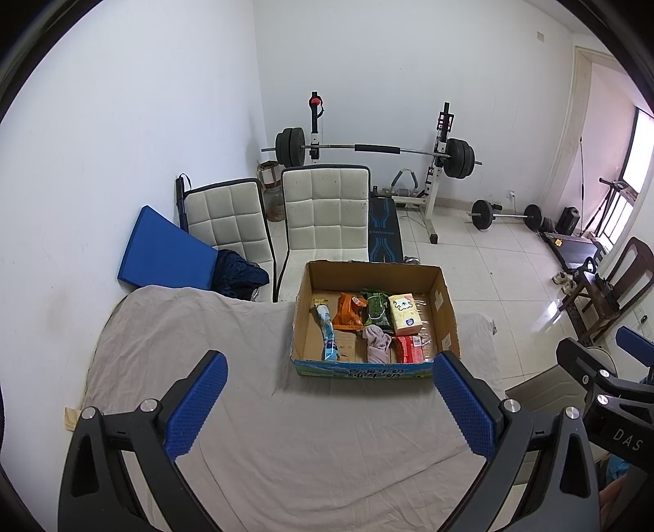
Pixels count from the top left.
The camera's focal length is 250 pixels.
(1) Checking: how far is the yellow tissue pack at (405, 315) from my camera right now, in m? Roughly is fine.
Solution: Approx. 0.55 m.
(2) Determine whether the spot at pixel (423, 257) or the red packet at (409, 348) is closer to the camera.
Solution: The red packet at (409, 348).
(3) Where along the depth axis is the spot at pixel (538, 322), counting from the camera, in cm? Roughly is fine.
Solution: Approx. 132 cm.
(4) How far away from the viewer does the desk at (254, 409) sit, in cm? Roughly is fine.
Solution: Approx. 46 cm.
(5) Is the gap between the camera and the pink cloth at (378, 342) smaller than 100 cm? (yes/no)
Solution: Yes.
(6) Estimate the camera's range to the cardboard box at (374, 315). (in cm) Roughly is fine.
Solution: Approx. 56 cm.
